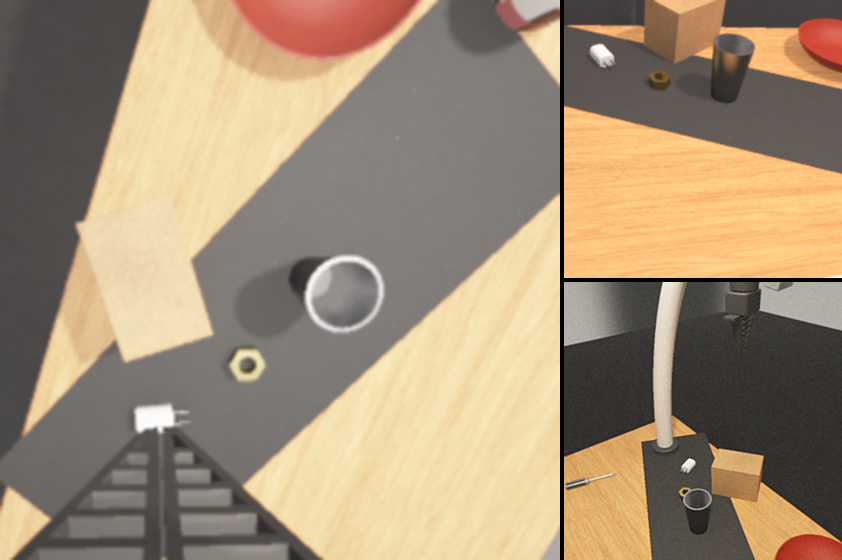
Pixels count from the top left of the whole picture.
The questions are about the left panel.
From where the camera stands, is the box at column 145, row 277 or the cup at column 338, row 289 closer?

The box

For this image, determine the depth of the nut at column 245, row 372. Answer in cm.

55.3 cm

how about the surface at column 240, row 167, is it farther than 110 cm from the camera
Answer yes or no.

No

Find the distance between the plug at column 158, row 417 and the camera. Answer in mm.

526 mm

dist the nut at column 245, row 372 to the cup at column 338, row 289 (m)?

0.127 m

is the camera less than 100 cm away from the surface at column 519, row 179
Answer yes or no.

Yes

